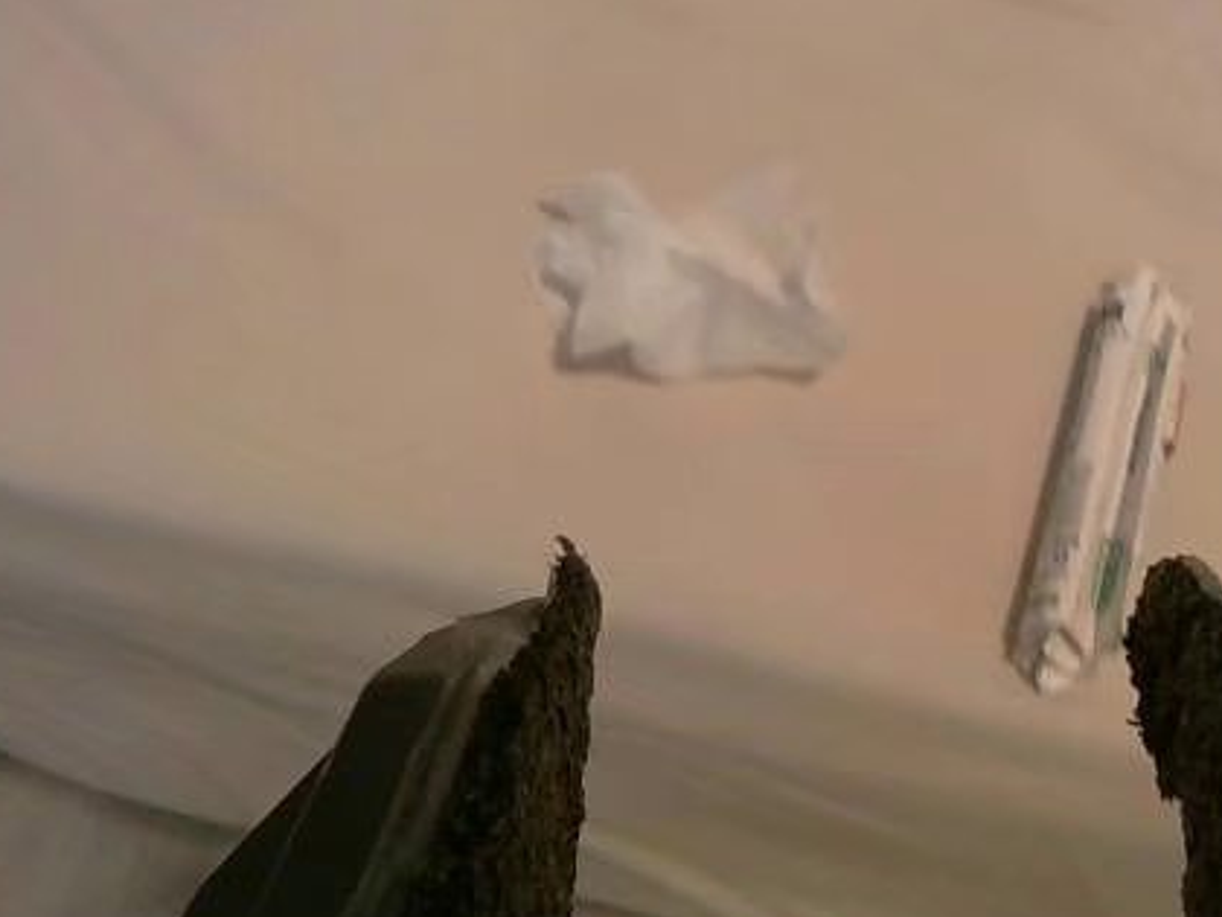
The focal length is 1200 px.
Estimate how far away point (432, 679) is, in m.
0.079
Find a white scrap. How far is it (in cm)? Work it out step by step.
Location: (1118, 429)
Endpoints: (1055, 470), (1151, 494)
Apparent span = √((1151 − 1055)² + (494 − 470)²) = 99 px
True span ≈ 2.7 cm
Depth = focal length × true span / apparent span = 1200 × 2.7 / 99 = 32.7 cm
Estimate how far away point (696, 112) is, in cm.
37.3
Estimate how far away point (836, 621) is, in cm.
31.4
